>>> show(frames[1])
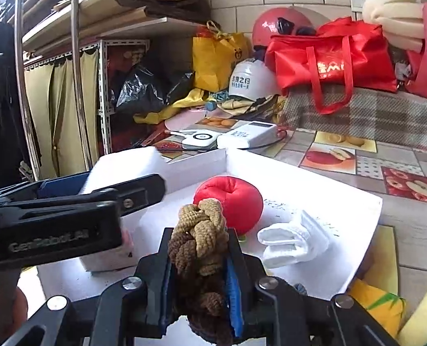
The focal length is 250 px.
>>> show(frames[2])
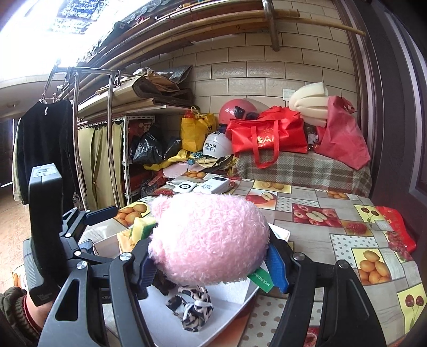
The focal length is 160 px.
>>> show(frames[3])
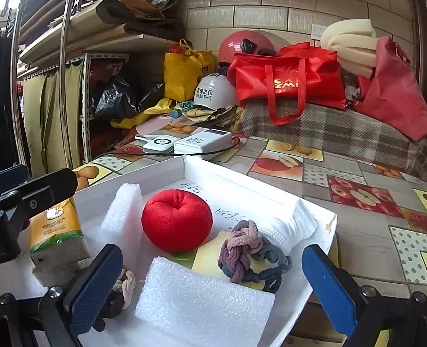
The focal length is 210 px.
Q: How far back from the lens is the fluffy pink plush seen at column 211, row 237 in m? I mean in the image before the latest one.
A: About 0.082 m
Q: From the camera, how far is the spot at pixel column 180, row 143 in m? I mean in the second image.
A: About 1.056 m
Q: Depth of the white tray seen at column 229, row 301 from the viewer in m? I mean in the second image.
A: About 0.192 m
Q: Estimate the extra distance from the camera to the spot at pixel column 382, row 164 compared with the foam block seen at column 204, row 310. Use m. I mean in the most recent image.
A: About 0.396 m
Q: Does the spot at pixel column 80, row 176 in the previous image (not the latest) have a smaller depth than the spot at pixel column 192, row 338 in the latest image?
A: No
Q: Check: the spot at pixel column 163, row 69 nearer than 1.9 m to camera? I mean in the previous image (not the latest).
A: Yes
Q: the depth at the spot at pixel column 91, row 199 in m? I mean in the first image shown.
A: About 0.112 m
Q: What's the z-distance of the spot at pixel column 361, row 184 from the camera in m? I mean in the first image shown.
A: About 0.357 m
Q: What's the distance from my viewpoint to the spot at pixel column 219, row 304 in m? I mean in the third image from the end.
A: About 0.089 m
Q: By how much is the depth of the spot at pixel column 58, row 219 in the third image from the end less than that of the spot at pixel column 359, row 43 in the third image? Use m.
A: 0.437 m
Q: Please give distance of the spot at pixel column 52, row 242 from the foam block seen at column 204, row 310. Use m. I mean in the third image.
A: About 0.124 m
